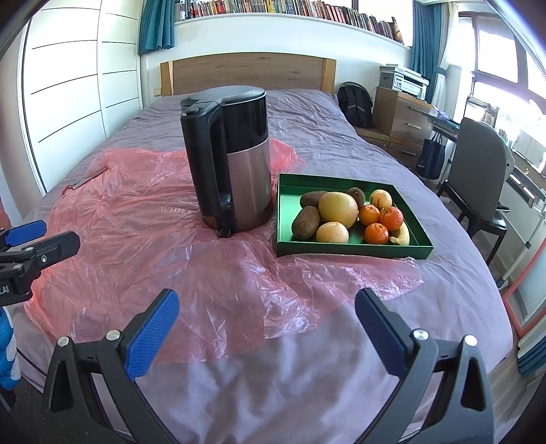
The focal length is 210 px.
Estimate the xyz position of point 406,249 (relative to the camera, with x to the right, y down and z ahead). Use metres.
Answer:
(0.240, 0.036, 0.301)

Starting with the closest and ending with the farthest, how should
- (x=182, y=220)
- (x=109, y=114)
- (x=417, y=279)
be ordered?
(x=417, y=279)
(x=182, y=220)
(x=109, y=114)

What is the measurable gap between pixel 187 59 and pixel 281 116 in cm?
119.0

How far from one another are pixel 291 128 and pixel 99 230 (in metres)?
0.848

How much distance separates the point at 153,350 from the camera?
72 millimetres

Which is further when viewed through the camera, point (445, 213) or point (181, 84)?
point (181, 84)

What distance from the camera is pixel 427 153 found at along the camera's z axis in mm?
1228

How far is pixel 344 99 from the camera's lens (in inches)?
57.39

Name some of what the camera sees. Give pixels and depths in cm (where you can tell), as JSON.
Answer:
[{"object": "small banana", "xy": [402, 236], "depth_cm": 31.6}, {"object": "smaller yellow fruit", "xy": [332, 232], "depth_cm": 31.5}, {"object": "large grapefruit", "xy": [338, 209], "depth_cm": 33.8}, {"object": "green tray", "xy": [351, 251], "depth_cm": 30.4}, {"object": "crumpled pink plastic sheet", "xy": [143, 239], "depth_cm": 33.6}, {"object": "chair", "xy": [478, 178]}]

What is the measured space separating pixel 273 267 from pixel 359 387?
19.7 cm

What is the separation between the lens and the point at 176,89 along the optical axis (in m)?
1.470

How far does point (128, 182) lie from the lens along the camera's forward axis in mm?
469

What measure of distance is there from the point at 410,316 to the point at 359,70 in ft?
6.684

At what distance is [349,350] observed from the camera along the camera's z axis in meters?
0.193

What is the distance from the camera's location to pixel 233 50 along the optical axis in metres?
1.298

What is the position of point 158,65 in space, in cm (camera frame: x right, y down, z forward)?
(-100.7, -152.4, 132.4)

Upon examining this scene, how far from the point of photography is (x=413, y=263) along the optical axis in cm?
26.7

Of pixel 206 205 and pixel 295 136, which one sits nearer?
pixel 206 205
